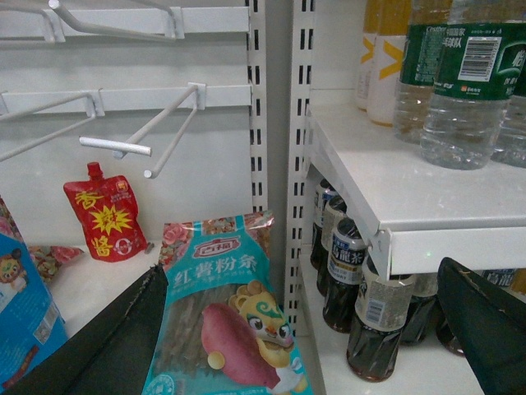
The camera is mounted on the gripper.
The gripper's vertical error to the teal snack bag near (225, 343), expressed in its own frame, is 246 mm down.
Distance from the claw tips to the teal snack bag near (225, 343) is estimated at 300 mm.
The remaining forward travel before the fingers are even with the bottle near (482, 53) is 201 mm.
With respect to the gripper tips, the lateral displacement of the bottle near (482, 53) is 155 mm to the right.
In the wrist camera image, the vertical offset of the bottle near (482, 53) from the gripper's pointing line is 44 mm up.
